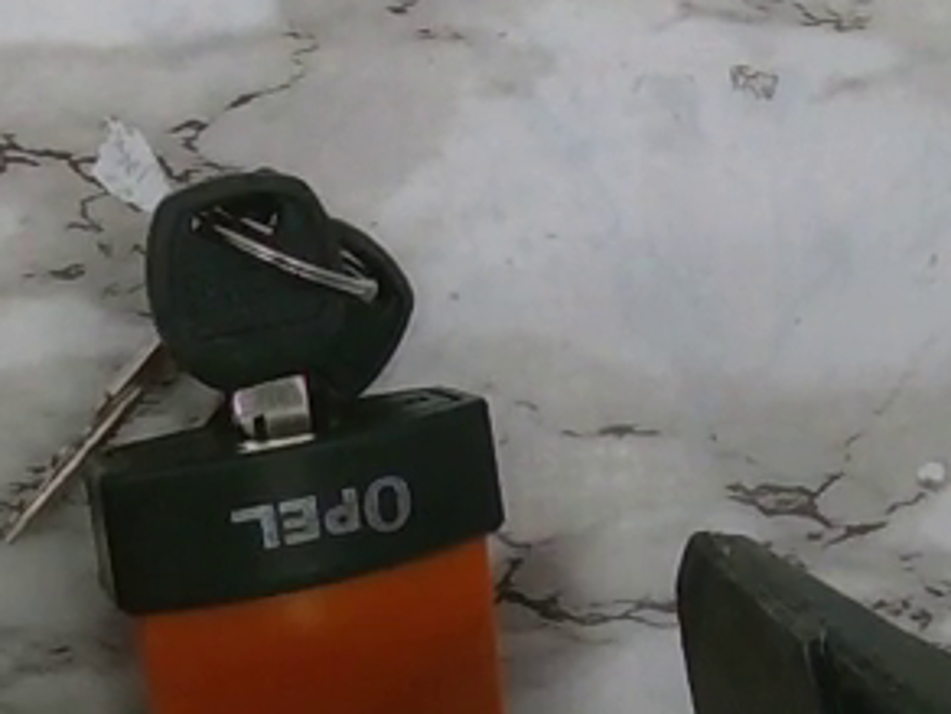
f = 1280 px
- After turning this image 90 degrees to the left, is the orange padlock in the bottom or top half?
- bottom
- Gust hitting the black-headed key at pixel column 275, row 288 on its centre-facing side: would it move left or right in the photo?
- left
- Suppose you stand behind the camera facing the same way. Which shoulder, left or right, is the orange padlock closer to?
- left
